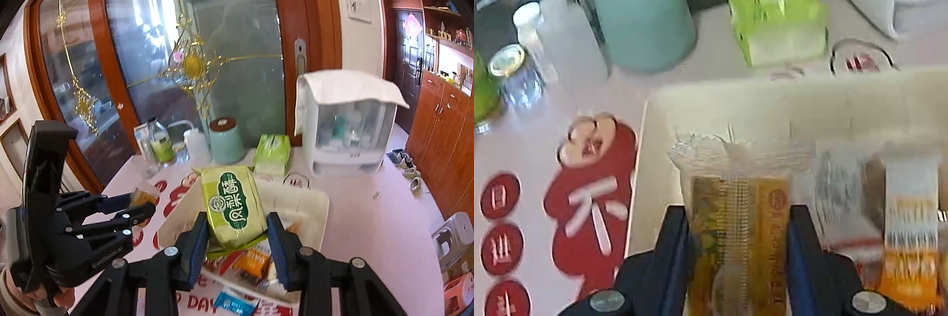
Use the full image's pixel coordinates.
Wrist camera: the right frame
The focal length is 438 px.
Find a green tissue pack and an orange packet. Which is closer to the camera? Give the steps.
Green tissue pack: pixel (775, 13), depth: about 47.6 cm
Orange packet: pixel (907, 240), depth: about 30.2 cm
Compare the depths: 30.2 < 47.6
Closer: orange packet
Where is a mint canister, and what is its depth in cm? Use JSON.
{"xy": [641, 13], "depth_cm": 47.1}
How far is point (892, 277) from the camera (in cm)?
29.1
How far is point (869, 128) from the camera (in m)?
0.42
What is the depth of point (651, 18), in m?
0.48
